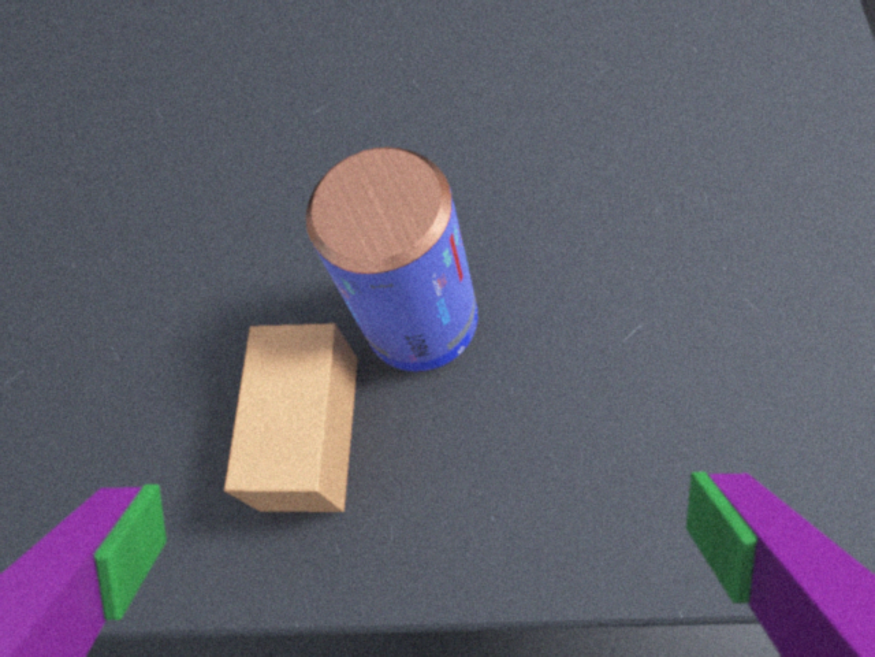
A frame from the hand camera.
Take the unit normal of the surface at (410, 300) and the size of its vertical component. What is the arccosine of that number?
90°

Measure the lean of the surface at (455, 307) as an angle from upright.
0°

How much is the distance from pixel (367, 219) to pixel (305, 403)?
103 mm

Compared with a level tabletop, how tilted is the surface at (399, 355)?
90°

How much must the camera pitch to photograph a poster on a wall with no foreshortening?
64°

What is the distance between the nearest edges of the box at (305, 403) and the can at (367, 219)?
10 mm

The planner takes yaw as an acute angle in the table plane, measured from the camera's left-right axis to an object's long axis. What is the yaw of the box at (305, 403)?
88°

